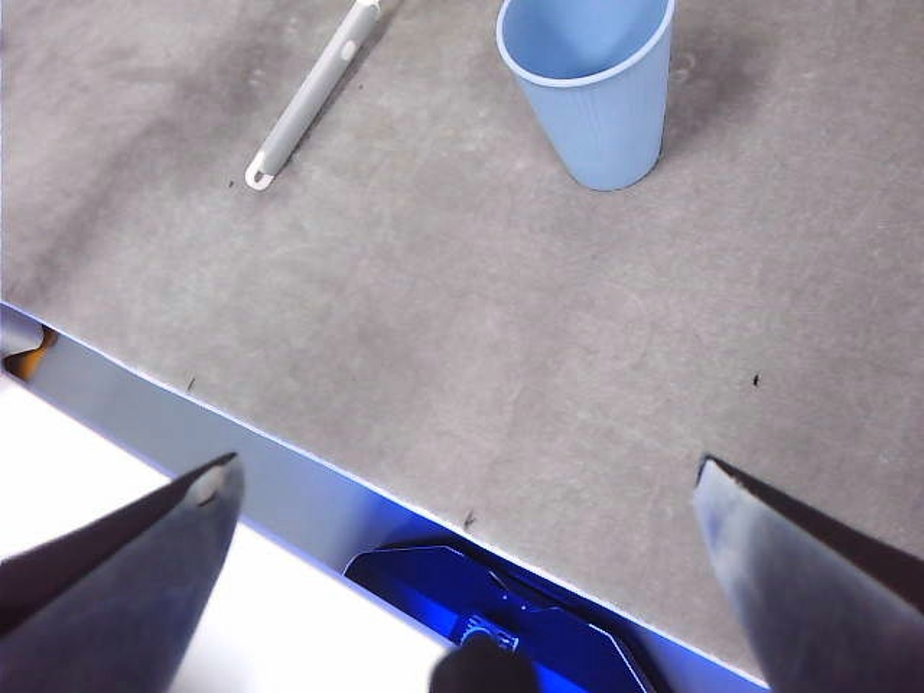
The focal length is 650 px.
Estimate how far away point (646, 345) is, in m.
0.350
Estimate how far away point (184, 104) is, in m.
0.547
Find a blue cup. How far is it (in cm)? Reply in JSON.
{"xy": [588, 61], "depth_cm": 36.3}
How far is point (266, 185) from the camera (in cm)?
48.0
